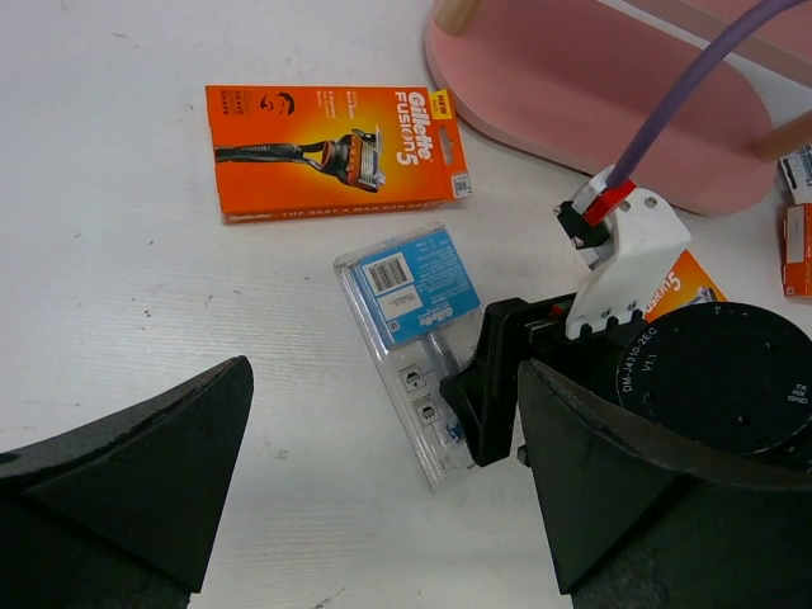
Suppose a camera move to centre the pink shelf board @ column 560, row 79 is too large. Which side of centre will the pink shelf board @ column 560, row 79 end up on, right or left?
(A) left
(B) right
A

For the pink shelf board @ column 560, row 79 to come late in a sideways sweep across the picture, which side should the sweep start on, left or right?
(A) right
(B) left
B

